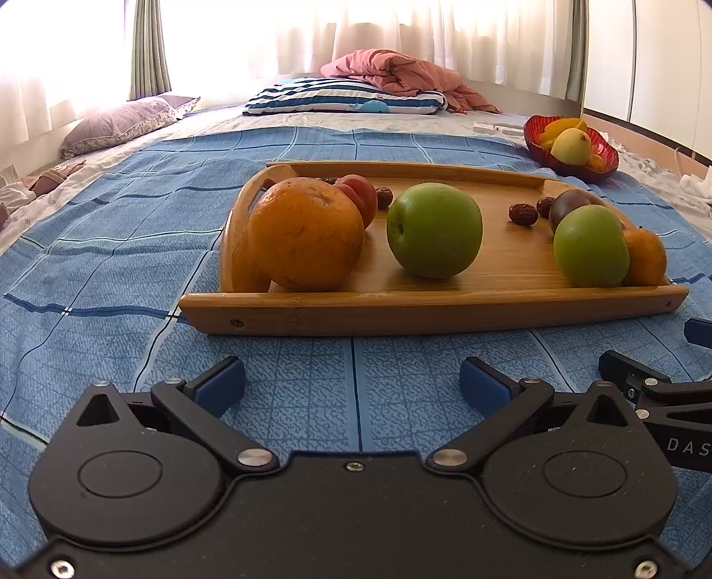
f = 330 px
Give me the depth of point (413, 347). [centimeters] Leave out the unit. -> 16.6
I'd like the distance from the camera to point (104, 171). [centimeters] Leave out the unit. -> 52.6
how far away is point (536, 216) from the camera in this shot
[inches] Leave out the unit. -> 10.8
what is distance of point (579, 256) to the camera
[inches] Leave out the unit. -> 7.1
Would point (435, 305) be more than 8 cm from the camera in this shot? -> yes
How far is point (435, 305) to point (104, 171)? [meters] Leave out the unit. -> 0.718
